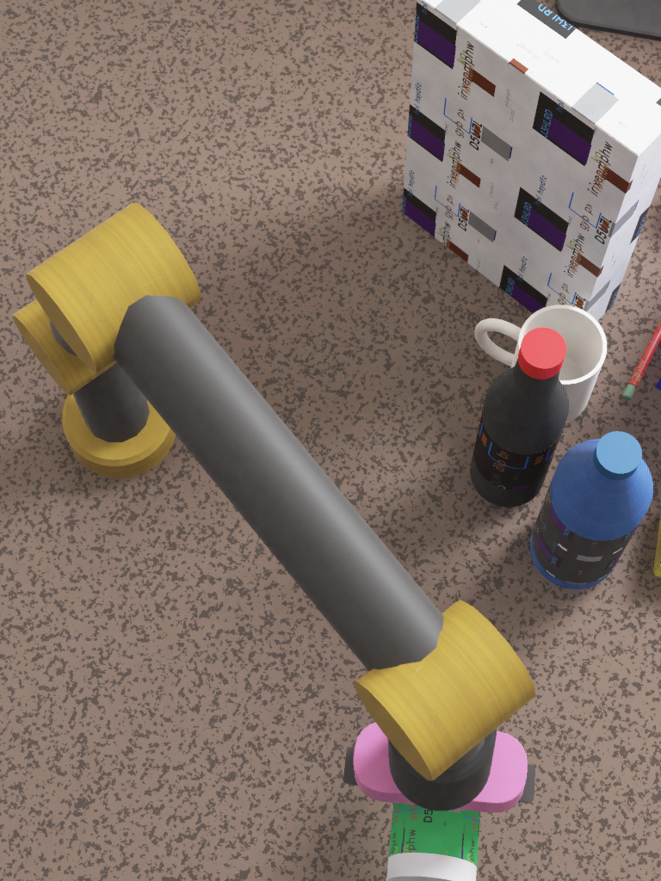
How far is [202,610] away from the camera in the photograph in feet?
3.709

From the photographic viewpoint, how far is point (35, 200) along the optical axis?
4.164ft

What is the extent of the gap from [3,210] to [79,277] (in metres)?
0.507

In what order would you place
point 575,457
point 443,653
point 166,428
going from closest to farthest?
1. point 443,653
2. point 575,457
3. point 166,428

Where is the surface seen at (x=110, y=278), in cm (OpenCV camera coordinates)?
(-12.0, -8.8, 79.4)

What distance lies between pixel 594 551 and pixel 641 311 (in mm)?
270

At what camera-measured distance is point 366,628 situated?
778mm

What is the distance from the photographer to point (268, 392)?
1.199 m

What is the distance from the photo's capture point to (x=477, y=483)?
1.153m

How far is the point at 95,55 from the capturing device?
1.325 m

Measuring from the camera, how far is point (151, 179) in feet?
4.186

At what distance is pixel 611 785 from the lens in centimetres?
107.8

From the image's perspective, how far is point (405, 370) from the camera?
1205 mm

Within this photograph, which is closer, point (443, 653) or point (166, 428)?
point (443, 653)

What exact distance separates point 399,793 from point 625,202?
1.404ft

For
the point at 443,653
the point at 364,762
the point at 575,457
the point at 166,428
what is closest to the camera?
the point at 443,653

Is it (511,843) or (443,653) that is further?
(511,843)

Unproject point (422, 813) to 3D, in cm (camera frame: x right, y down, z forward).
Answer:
(6.0, 24.5, 95.6)

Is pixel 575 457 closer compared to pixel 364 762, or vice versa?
pixel 364 762

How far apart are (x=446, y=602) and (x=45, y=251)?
0.457 meters

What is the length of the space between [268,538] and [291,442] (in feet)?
0.176

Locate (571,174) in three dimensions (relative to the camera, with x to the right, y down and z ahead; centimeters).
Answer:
(16.8, -18.7, 102.1)

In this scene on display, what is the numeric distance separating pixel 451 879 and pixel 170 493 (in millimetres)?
391
